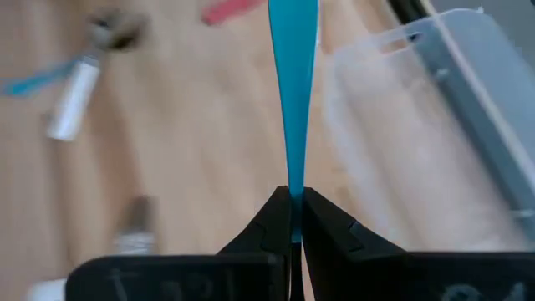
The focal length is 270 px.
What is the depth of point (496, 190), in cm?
24.4
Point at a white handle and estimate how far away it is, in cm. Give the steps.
Pixel: (63, 128)
Endpoints: (59, 139), (92, 62)
Span in the image = √((92 − 59)² + (139 − 62)²) = 84 px
Physical span ≈ 8.9 cm
Distance = focal length × physical span / span in the image = 270 × 8.9 / 84 = 28.6 cm
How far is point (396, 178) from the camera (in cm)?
25.3
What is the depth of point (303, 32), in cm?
7.1
